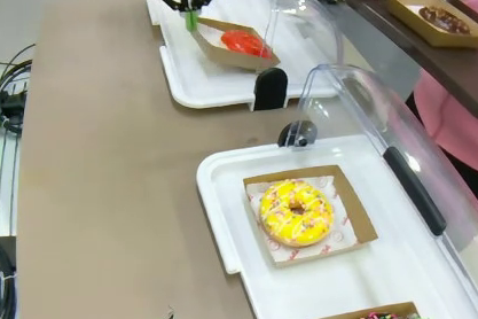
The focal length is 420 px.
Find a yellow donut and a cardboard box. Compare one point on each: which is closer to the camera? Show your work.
Yellow donut: pixel (297, 216), depth ≈ 51.0 cm
Cardboard box: pixel (216, 52), depth ≈ 66.7 cm
Comparison: 51.0 < 66.7
Closer: yellow donut
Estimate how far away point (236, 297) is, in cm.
47.0
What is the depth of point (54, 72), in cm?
65.6
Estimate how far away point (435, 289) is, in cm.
50.9
